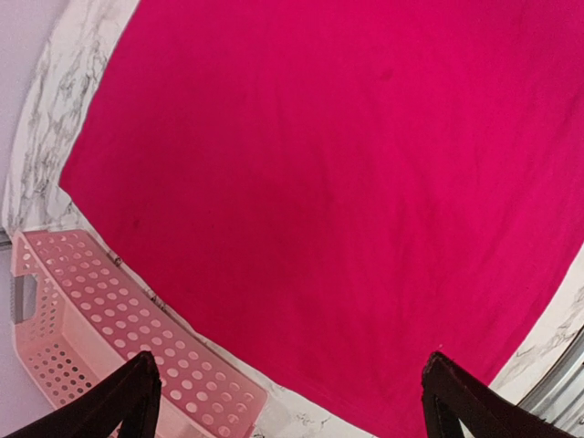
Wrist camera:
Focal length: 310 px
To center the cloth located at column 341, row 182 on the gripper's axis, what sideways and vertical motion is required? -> Relative to where the gripper currently aims, the cloth located at column 341, row 182 lies 35 mm to the right and 18 mm up.
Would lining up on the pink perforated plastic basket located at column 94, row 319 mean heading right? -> Nope
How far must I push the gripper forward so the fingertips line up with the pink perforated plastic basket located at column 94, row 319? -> Looking down the gripper's axis, the fingertips are behind the pink perforated plastic basket located at column 94, row 319 by 88 mm.
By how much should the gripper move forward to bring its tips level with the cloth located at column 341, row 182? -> Measured along the approach axis, the fingertips are short of the cloth located at column 341, row 182 by 139 mm.
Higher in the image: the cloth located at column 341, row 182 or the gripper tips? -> The cloth located at column 341, row 182 is higher in the image.
